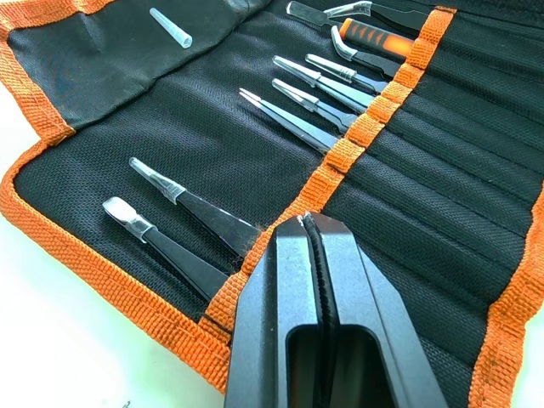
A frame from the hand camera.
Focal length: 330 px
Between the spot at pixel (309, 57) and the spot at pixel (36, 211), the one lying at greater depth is the spot at pixel (309, 57).
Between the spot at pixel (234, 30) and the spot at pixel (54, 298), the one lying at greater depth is the spot at pixel (234, 30).
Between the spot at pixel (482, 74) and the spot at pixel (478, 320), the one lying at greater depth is the spot at pixel (482, 74).
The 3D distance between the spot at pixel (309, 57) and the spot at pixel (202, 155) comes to 0.07 m.
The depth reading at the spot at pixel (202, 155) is 0.12 m.
